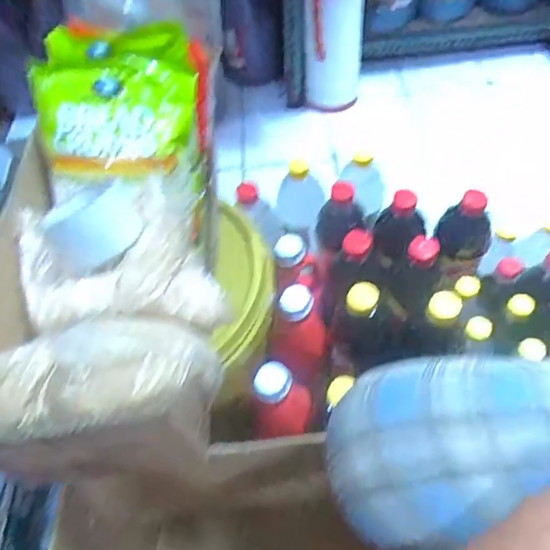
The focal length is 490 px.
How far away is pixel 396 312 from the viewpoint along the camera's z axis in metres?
0.634

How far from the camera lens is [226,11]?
1.110m

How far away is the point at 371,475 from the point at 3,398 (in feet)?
0.875

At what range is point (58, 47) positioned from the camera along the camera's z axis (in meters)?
0.480

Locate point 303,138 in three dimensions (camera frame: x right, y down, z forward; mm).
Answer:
(69, -333, 1190)

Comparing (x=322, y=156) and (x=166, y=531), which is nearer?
(x=166, y=531)

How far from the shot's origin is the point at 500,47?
1221mm

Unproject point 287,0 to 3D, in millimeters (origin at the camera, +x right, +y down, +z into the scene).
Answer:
(25, -578, 1029)

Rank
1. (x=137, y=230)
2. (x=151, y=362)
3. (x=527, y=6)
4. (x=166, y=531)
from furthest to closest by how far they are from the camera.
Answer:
(x=527, y=6), (x=166, y=531), (x=137, y=230), (x=151, y=362)

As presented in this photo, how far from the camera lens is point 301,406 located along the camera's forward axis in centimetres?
62.2

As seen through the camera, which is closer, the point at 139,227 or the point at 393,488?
the point at 393,488

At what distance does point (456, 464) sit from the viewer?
0.810 ft

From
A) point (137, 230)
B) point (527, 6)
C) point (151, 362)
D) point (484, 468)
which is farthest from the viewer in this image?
point (527, 6)

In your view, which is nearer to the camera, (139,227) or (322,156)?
(139,227)

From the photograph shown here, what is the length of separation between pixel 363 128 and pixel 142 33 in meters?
0.799

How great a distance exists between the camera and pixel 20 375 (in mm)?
362

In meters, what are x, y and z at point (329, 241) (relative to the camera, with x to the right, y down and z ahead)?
(0.074, -0.045, 0.670)

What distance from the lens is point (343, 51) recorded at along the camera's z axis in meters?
1.149

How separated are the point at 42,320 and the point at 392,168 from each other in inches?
36.29

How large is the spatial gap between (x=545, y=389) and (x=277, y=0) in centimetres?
107.7

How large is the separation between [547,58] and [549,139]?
231 mm

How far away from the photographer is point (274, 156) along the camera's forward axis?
118.0cm

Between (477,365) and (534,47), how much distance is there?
122.4cm
